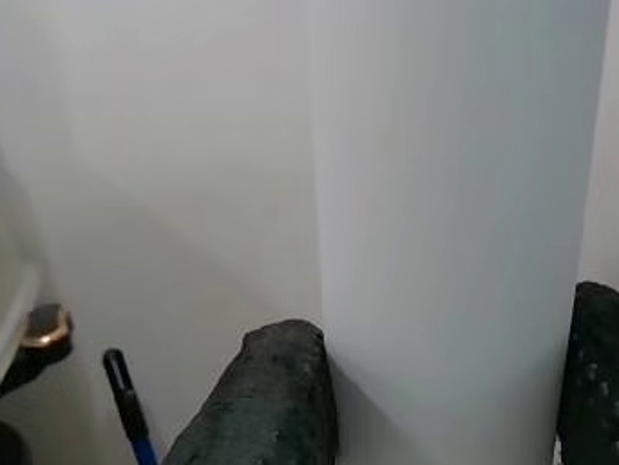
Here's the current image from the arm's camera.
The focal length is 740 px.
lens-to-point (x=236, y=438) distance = 67 millimetres
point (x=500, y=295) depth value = 77 millimetres
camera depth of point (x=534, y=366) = 81 millimetres
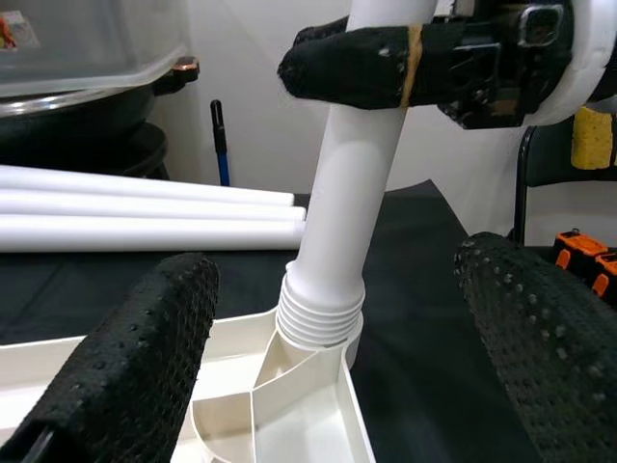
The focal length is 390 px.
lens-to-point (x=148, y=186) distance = 394 millimetres
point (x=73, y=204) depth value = 362 millimetres
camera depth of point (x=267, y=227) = 369 millimetres
